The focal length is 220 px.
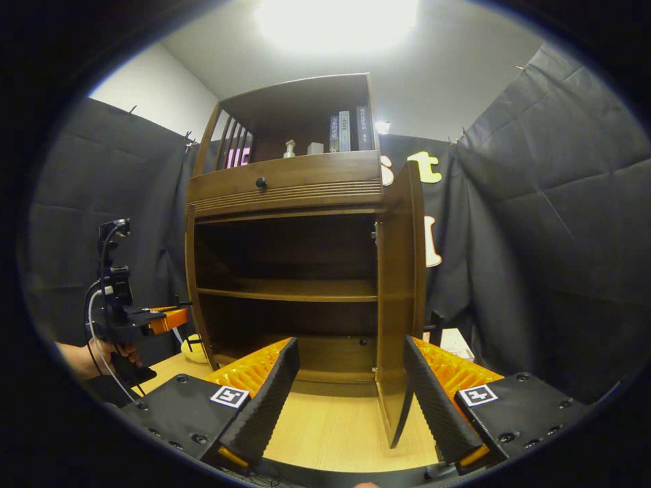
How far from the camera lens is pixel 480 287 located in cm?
87.0

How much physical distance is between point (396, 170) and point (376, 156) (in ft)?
2.83

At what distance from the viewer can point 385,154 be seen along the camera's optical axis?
1.27 m

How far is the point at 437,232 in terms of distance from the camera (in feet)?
3.63

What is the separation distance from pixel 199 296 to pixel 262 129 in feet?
2.84

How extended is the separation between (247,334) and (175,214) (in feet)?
3.09

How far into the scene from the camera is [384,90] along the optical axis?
1.30m

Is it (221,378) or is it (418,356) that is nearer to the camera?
(221,378)

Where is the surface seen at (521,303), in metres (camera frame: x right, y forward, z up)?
(0.765, 0.567, -0.267)

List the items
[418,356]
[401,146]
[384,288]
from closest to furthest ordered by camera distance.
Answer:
[418,356] < [384,288] < [401,146]

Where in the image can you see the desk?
[329, 434]

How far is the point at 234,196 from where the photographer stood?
53.1cm

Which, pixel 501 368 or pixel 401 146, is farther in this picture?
pixel 401 146

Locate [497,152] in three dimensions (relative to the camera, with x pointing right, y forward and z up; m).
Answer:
(0.774, 0.687, 0.499)

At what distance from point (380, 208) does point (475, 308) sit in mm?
942

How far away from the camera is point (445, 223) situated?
3.660ft

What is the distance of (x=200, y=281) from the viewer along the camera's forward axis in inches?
23.79

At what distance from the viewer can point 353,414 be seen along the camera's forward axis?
0.41 metres
